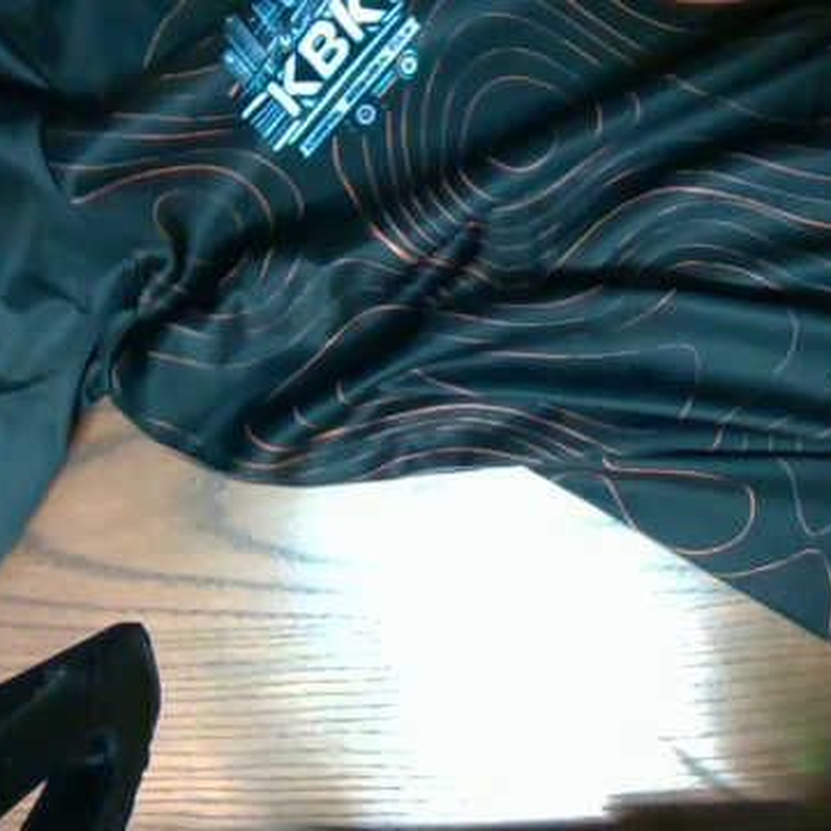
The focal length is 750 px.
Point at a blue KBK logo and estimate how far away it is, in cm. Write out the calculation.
Location: (315, 58)
Edge pixels: (236, 78), (407, 78)
Size in pixels = 407 - 236 = 171 px
True size ≈ 6.1 cm
Depth = focal length · true size / size in pixels = 750 · 6.1 / 171 = 26.8 cm
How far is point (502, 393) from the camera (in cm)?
28.6
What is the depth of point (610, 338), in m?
0.283
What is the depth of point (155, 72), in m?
0.274
